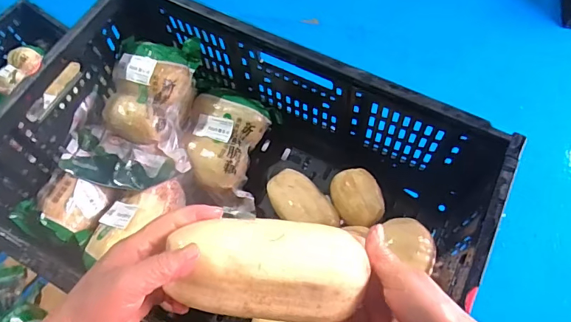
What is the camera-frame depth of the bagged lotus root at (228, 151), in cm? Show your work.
Opposite edges: (230, 90), (208, 203)
Real span across the line of sight ≈ 18.6 cm
Apparent span = √((230 - 208)² + (203 - 90)²) = 115 px
Focal length ≈ 440 px
Depth = focal length × real span / apparent span = 440 × 18.6 / 115 = 71.2 cm
